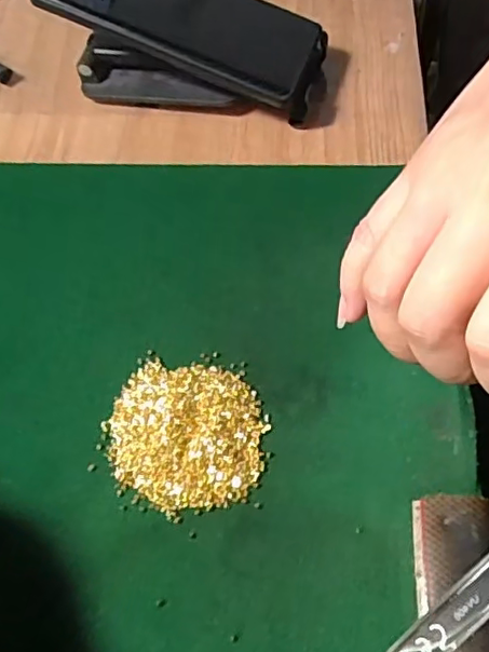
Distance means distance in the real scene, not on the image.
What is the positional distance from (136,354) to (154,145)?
14.7cm

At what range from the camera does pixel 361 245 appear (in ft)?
0.628

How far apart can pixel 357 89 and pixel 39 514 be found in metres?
0.317

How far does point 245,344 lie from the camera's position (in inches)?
12.79

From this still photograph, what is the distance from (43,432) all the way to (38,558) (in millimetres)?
59

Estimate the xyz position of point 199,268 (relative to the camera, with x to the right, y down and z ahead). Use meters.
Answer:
(-0.025, -0.032, 0.350)

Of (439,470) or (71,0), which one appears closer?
(439,470)

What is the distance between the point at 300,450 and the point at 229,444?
0.034m

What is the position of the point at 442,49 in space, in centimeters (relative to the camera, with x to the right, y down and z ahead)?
(36.8, -51.4, 111.9)

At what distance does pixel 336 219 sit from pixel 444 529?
179 millimetres

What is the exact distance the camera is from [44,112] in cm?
42.1

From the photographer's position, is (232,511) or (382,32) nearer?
(232,511)

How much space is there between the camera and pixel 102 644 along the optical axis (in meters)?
0.271

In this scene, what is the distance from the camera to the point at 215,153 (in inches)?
15.25

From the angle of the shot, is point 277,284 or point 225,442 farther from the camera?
point 277,284

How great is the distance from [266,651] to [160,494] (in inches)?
3.16

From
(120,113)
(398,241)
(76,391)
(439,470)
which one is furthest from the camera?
(120,113)

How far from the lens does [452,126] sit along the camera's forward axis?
0.167 meters

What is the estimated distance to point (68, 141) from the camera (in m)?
0.404

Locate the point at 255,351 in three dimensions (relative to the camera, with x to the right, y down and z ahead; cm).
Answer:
(0.6, 1.3, 32.3)

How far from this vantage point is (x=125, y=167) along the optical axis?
388 millimetres

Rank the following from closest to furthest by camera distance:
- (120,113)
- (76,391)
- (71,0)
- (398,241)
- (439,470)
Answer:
(398,241) → (439,470) → (76,391) → (71,0) → (120,113)

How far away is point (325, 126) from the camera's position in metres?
0.392
